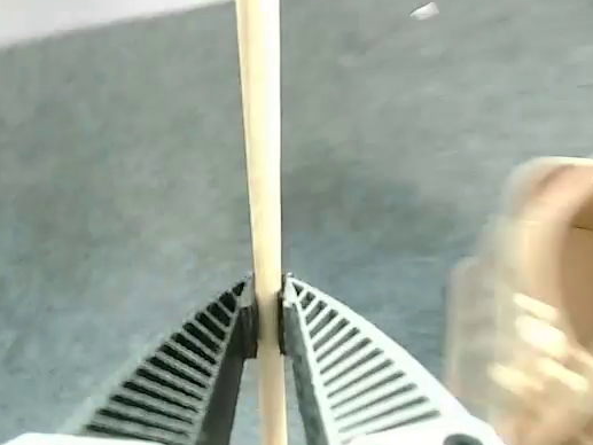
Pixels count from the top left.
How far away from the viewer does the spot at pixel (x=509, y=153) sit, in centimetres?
Roughly 38.3 centimetres.

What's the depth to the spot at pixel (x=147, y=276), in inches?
About 14.3 inches from the camera.

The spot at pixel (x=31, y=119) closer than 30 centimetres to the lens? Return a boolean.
False

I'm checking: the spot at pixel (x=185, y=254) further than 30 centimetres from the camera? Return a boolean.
True

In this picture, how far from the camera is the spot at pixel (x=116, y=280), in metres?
It's 0.361 metres away.

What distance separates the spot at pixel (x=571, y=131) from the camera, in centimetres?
About 38.8 centimetres from the camera.

